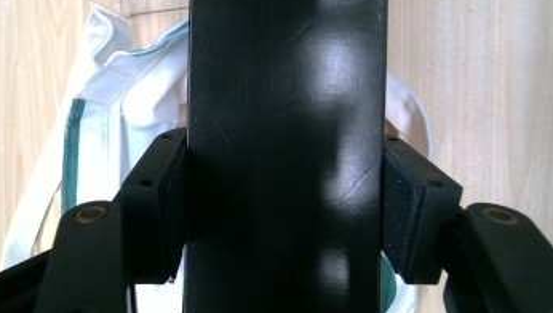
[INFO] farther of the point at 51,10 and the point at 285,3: The point at 51,10
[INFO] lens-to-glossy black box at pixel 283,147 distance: 3.6 inches
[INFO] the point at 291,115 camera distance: 3.6 inches
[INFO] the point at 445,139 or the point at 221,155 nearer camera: The point at 221,155
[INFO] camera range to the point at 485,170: 9.4 inches
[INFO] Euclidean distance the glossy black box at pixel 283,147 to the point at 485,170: 7.9 inches
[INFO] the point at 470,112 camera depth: 9.4 inches
